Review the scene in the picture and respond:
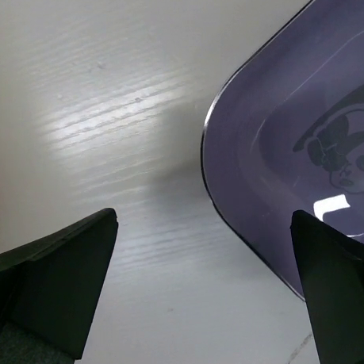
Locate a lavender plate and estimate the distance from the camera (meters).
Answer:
(351,148), 0.150 meters

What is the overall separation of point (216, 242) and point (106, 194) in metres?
0.068

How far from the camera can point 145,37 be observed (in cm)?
15.2

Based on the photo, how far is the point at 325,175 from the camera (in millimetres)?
156

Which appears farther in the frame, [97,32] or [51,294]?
[97,32]

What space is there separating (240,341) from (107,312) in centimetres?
8.9

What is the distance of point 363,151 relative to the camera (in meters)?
0.149

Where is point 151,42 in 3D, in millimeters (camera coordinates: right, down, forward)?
(-15, -68, 152)

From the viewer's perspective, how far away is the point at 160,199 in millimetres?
178

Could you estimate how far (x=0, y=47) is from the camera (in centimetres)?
16.6

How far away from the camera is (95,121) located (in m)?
0.170

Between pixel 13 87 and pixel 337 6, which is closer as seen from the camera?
pixel 337 6

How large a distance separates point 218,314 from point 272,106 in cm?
13.2

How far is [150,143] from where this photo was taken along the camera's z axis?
169 mm

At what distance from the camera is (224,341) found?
20.2cm

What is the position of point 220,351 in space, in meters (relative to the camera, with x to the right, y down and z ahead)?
(0.026, 0.113, 0.206)

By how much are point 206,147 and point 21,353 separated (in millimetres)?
92
